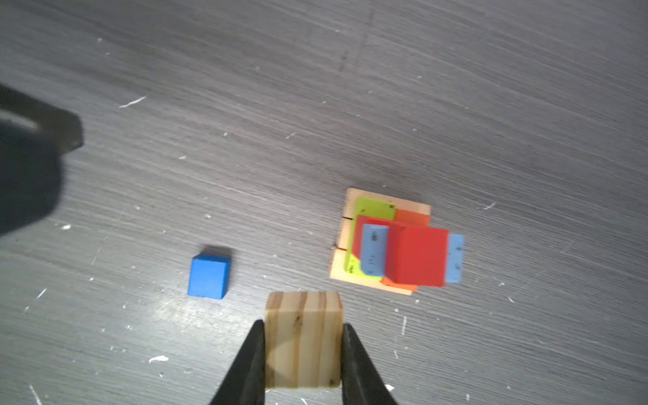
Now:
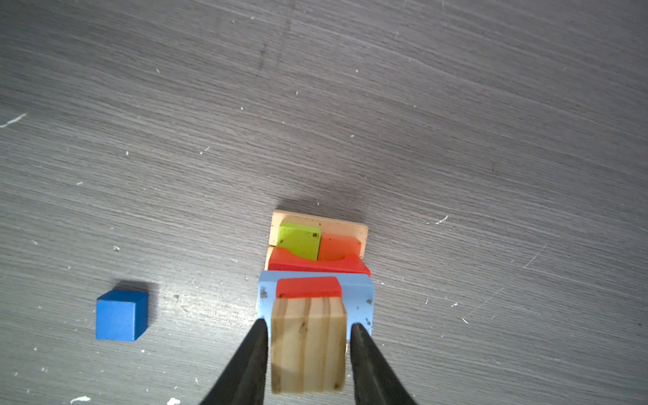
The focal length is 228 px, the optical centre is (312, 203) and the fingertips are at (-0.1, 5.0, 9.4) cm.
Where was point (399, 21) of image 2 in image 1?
[454, 40]
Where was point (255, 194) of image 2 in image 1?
[331, 175]
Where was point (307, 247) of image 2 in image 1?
[386, 215]
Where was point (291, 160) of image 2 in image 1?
[362, 147]
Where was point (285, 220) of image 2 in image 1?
[361, 195]
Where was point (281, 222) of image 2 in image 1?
[359, 196]
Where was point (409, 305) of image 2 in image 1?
[461, 282]
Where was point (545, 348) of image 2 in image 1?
[583, 330]
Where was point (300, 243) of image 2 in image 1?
[379, 212]
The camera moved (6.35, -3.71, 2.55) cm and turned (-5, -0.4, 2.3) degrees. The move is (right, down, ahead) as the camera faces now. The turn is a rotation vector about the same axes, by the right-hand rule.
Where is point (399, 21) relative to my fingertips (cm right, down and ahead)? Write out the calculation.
Same point in image 1: (454, 40)
Lens distortion: small
Without the rotation = (454, 40) rotated by (5, 0.4, -2.3) degrees = (459, 1)
Disparity in x = 459 − 399 = 60 px
Pixels from centre = 459 − 312 = 147 px
Depth = (focal length × move right − pixels from centre × move ahead) ÷ disparity = (228 × 6.35 − 147 × 2.55) ÷ 60 = (1447.8 − 374.85) ÷ 60 = 1072.95 ÷ 60 = 17.9 cm
Right of the camera ≈ 6.9 cm
Down from the camera ≈ -13.4 cm
Offset = (right, down, depth) − fingertips = (6.9, -13.4, 17.9) − (-0.1, 5.0, 9.4) = (7.0, -18.4, 8.5) cm
Between the fingers? no
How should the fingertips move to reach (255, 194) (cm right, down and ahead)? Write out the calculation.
Same point in image 1: (331, 175)
Lens distortion: small
Without the rotation = (331, 175) rotated by (5, 0.4, -2.3) degrees = (331, 154)
Disparity in x = 331 − 255 = 76 px
Pixels from centre = 331 − 312 = 19 px
Depth = (focal length × move right − pixels from centre × move ahead) ÷ disparity = (228 × 6.35 − 19 × 2.55) ÷ 76 = (1447.8 − 48.45) ÷ 76 = 1399.35 ÷ 76 = 18.4 cm
Right of the camera = (x − centre x) × depth ÷ focal length = (255 − 312) × 18.4 ÷ 228 = -4.6 cm
Down from the camera = (y − centre y) × depth ÷ focal length = (194 − 203) × 18.4 ÷ 228 = -0.7 cm
Offset = (right, down, depth) − fingertips = (-4.6, -0.7, 18.4) − (-0.1, 5.0, 9.4) = (-4.5, -5.7, 9.0) cm
Between the fingers? no
